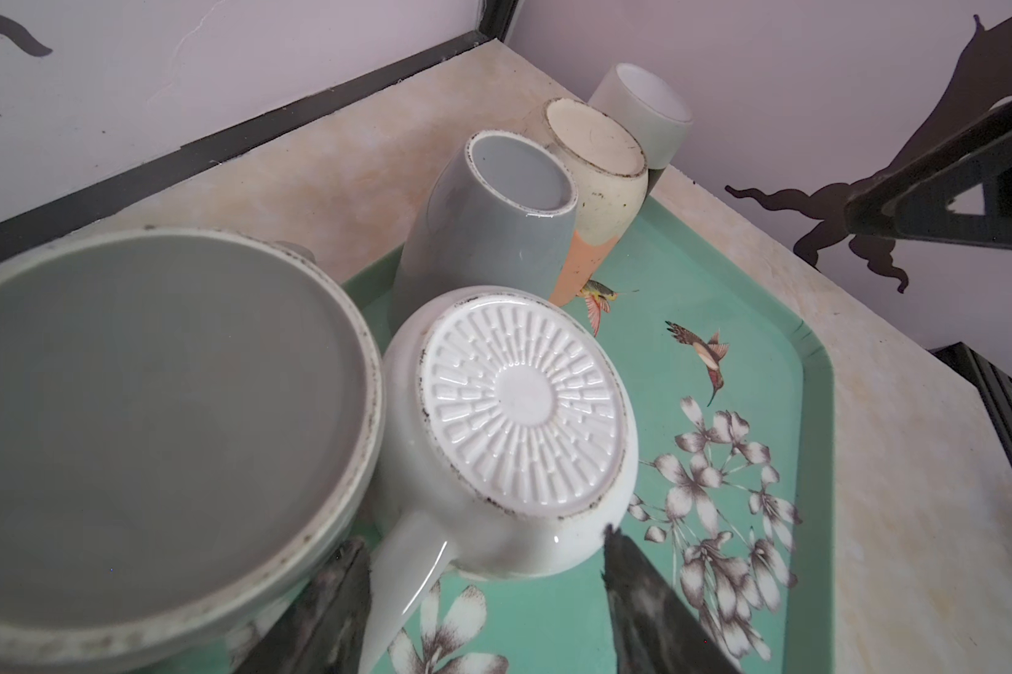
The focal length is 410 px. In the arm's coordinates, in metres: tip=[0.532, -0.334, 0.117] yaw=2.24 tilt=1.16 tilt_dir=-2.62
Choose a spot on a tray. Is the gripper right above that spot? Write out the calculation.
Tray: at (536, 663)
Where the gripper would land: (464, 578)
Gap right in the picture ~ 0.056 m
Gap up in the picture ~ -0.015 m
Picture right, in the arm's axes = (cos(yaw), sin(yaw)) = (cos(2.24), sin(2.24)) = (-0.620, 0.784)
Picture up, in the arm's axes = (-sin(yaw), cos(yaw)) = (-0.784, -0.620)
Move = gap right * picture right + gap up * picture up = 0.056 * (-0.620, 0.784) + (-0.015) * (-0.784, -0.620) = (-0.023, 0.053) m
Target = tip + move = (0.532, -0.334) + (-0.023, 0.053) = (0.509, -0.281) m
Length of the move = sqrt((-0.023)**2 + 0.053**2) = 0.058 m
Lined up (within 0.02 m)? 0.058 >= 0.02, so no
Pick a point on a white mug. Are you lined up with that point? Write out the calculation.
White mug: at (503, 481)
Where the gripper would land: (464, 578)
Gap right in the picture ~ 0.006 m
Gap up in the picture ~ 0.019 m
Picture right, in the arm's axes = (cos(yaw), sin(yaw)) = (cos(2.24), sin(2.24)) = (-0.620, 0.784)
Picture up, in the arm's axes = (-sin(yaw), cos(yaw)) = (-0.784, -0.620)
Move = gap right * picture right + gap up * picture up = 0.006 * (-0.620, 0.784) + 0.019 * (-0.784, -0.620) = (-0.019, -0.007) m
Target = tip + move = (0.532, -0.334) + (-0.019, -0.007) = (0.513, -0.341) m
Length of the move = sqrt((-0.019)**2 + (-0.007)**2) = 0.02025 m
Lined up (within 0.02 m)? 0.02025 >= 0.02, so no
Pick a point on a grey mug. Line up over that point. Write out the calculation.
Grey mug: at (495, 225)
Where the gripper would land: (464, 578)
Gap right in the picture ~ 0.007 m
Gap up in the picture ~ 0.120 m
Picture right, in the arm's axes = (cos(yaw), sin(yaw)) = (cos(2.24), sin(2.24)) = (-0.620, 0.784)
Picture up, in the arm's axes = (-sin(yaw), cos(yaw)) = (-0.784, -0.620)
Move = gap right * picture right + gap up * picture up = 0.007 * (-0.620, 0.784) + 0.120 * (-0.784, -0.620) = (-0.098, -0.069) m
Target = tip + move = (0.532, -0.334) + (-0.098, -0.069) = (0.434, -0.403) m
Length of the move = sqrt((-0.098)**2 + (-0.069)**2) = 0.120 m
Lined up already (within 0.02 m)? 0.120 >= 0.02, so no
